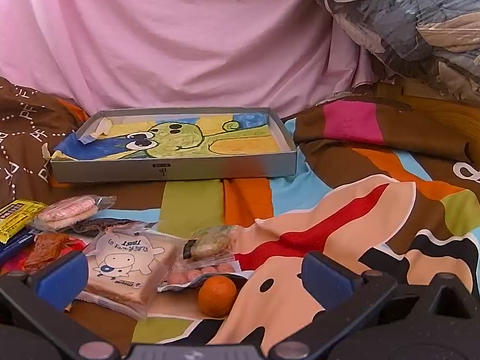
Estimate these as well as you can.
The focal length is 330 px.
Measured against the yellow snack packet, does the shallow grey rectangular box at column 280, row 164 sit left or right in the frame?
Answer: right
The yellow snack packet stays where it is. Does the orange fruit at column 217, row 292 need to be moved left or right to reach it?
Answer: left
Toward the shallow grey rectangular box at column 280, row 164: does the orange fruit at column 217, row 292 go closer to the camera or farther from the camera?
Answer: farther
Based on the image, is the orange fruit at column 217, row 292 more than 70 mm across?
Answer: no
